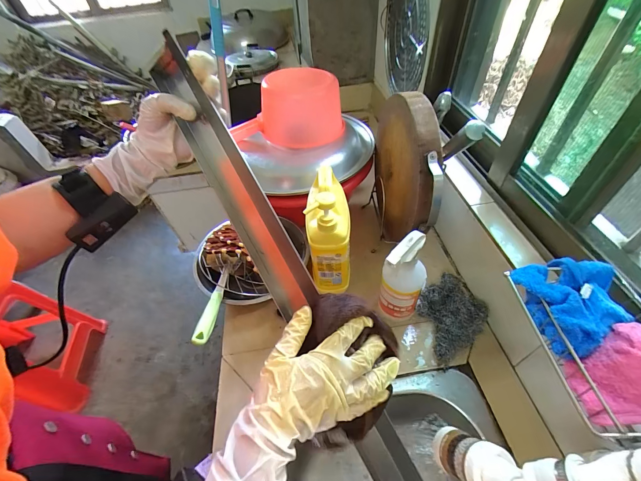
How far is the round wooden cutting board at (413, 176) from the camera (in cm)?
57.8
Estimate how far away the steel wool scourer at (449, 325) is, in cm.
53.8
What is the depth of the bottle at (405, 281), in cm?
48.4
